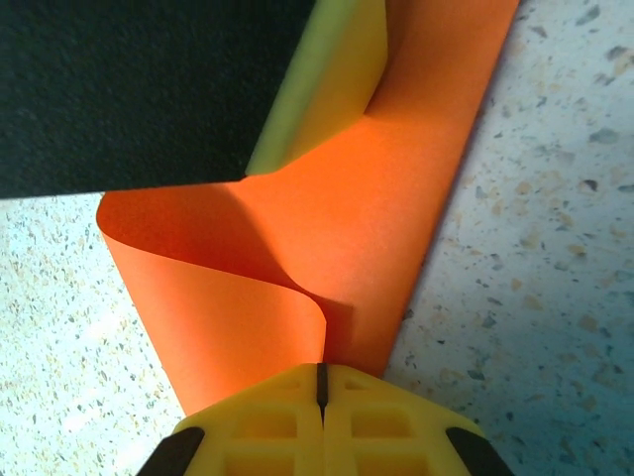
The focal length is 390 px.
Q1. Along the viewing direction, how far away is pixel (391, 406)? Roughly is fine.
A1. 7 cm

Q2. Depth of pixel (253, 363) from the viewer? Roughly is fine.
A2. 11 cm

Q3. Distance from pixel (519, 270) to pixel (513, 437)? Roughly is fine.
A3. 3 cm

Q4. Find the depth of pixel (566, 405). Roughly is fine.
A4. 7 cm

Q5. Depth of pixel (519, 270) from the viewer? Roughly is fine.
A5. 7 cm

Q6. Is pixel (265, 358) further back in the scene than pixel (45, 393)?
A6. no

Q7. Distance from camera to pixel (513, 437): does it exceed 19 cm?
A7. no

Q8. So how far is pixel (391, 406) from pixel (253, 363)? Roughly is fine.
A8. 5 cm

